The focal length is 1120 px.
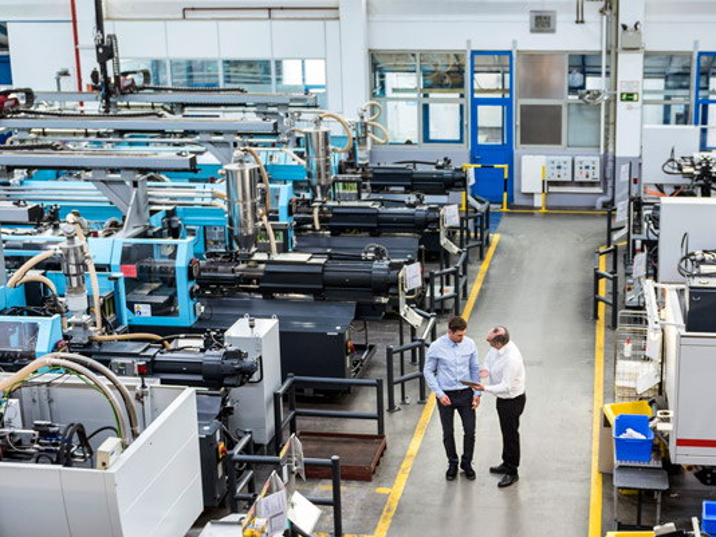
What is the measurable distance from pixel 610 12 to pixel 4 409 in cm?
1335

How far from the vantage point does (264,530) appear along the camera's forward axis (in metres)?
5.56

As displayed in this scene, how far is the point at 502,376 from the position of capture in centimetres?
837

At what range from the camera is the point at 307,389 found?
1042 centimetres

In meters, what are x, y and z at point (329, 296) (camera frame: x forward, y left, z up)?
(10.46, 0.27, -0.26)

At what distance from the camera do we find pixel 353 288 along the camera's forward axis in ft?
33.9

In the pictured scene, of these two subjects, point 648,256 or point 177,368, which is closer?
point 177,368

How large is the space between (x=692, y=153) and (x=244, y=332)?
8.09m

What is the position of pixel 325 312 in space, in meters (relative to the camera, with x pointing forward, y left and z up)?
(10.48, 0.31, -0.41)

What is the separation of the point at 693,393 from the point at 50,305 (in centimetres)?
507

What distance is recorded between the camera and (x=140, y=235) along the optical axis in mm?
10865

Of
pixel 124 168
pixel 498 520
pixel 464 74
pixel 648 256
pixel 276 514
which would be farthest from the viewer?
pixel 464 74

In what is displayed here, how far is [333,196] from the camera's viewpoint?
15209 mm

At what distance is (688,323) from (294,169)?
812 cm

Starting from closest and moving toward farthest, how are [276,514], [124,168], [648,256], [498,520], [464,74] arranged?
[276,514]
[498,520]
[124,168]
[648,256]
[464,74]

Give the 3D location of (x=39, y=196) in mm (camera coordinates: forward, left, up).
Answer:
(13020, 3742, 852)

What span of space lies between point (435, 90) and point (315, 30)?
2.23 metres

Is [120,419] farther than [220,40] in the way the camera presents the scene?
No

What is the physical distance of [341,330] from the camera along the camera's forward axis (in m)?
9.95

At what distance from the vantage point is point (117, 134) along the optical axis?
50.1 ft

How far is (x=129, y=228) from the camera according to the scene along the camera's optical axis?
424 inches

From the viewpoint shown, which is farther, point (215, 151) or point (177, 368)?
point (215, 151)

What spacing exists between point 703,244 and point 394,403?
128 inches
